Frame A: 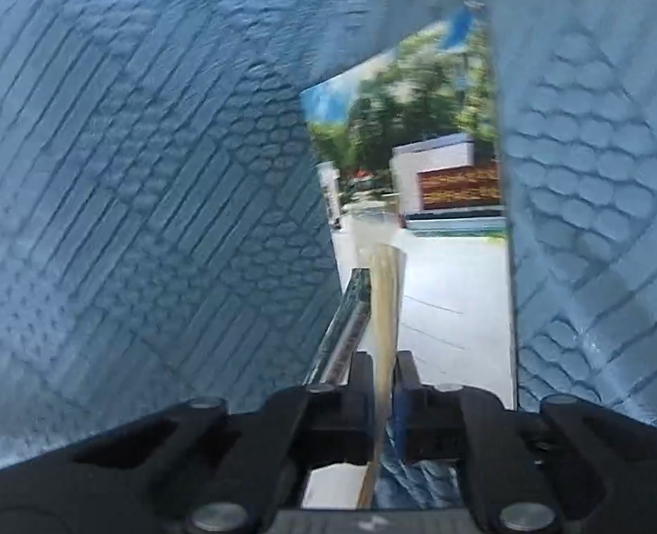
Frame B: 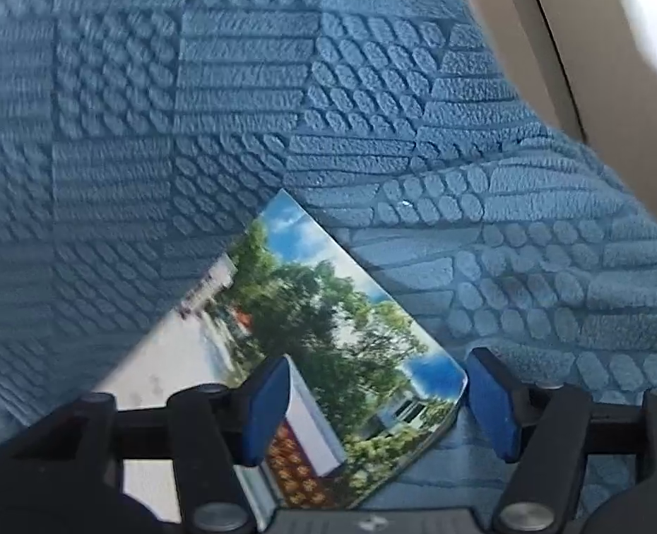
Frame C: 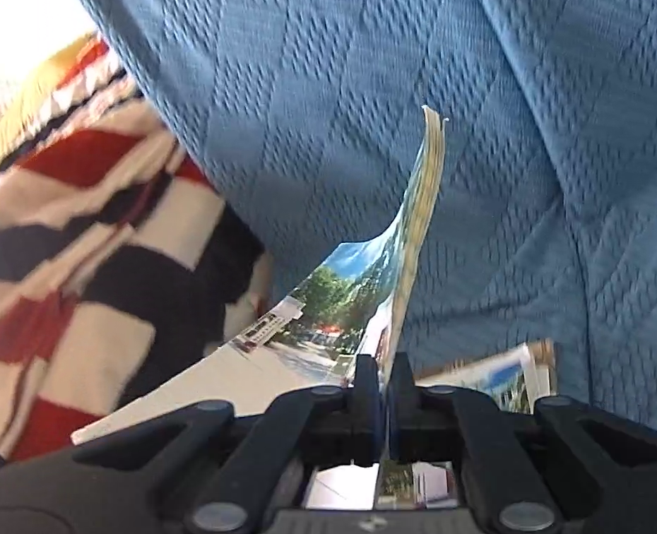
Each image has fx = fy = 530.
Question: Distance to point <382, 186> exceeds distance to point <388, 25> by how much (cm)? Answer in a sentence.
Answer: Depth difference is 9.4 cm.

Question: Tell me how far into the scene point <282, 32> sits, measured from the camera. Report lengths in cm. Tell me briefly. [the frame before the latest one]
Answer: Around 21.2 cm.

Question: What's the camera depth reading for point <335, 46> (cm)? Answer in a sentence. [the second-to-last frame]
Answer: That's 21.8 cm.

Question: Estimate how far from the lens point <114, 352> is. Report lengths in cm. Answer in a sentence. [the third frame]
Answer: The camera is 45.1 cm from point <114, 352>.

